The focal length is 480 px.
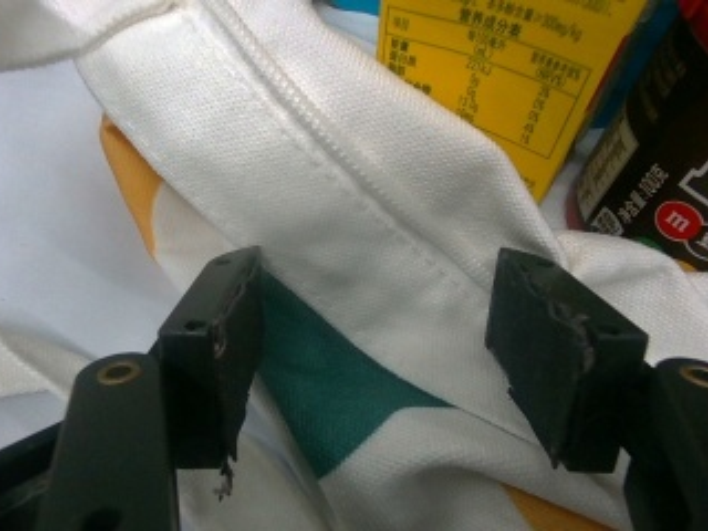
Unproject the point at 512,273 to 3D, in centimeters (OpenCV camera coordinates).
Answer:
(2.5, 0.1, 7.8)

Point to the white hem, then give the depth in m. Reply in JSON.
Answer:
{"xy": [381, 209], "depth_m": 0.090}

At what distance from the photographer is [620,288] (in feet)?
0.31

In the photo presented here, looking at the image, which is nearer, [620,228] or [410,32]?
[410,32]

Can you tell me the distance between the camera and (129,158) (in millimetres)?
125

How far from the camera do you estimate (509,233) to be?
8.5 centimetres

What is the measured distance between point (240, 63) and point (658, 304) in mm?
91

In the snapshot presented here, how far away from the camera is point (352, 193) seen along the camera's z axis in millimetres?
89

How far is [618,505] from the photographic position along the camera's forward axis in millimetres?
81

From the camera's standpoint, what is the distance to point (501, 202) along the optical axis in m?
0.08

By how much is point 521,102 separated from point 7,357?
0.11m

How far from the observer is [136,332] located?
0.374ft

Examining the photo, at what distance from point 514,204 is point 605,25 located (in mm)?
30

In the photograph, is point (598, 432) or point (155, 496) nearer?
point (155, 496)

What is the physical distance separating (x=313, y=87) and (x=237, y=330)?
46mm

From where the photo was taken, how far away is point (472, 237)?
0.09 metres

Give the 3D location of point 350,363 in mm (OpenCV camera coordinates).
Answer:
(-1, 20, 100)

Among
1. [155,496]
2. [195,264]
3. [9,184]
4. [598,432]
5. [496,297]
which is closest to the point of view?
[155,496]
